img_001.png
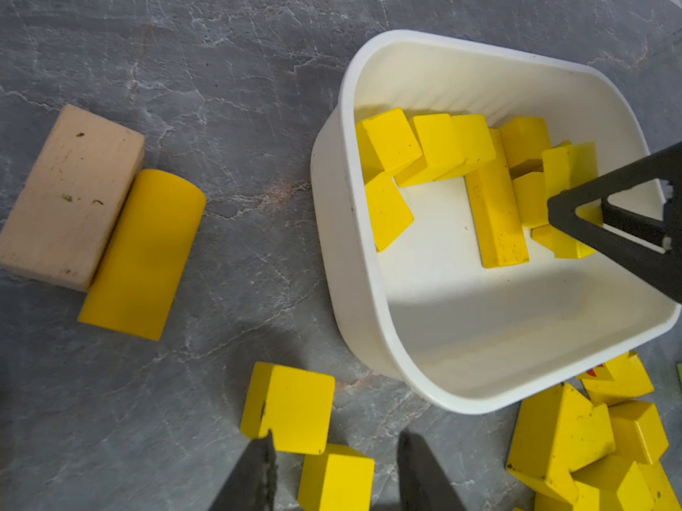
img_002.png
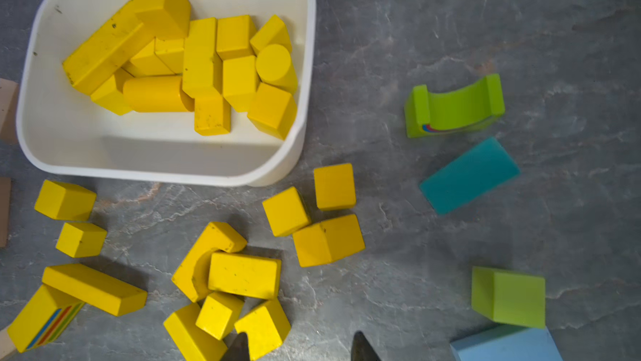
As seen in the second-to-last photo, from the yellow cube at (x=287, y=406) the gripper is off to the right.
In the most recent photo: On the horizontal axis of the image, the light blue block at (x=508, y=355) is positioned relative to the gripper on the right.
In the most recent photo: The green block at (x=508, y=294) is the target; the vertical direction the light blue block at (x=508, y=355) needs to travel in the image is up.
